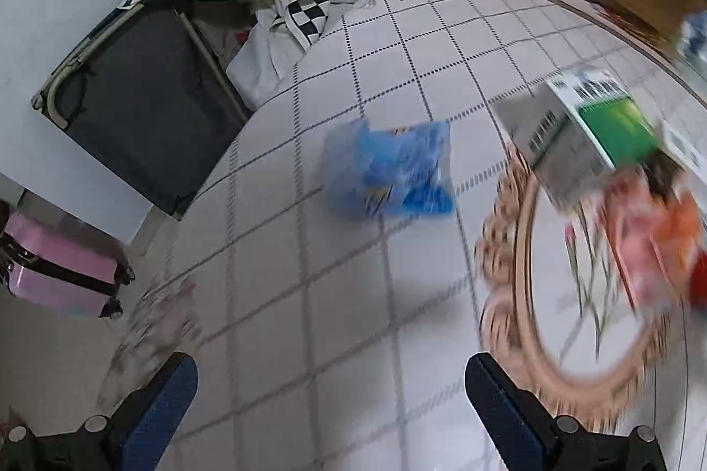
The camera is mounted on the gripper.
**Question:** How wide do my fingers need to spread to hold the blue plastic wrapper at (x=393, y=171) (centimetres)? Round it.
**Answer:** Around 10 cm across.

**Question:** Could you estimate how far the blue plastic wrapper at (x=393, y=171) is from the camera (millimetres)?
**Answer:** It's about 250 mm away.

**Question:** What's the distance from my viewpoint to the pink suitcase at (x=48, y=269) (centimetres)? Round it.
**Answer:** About 65 cm.

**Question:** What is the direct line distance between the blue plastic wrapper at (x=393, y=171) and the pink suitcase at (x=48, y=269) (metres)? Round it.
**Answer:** Around 0.92 m, point to point.

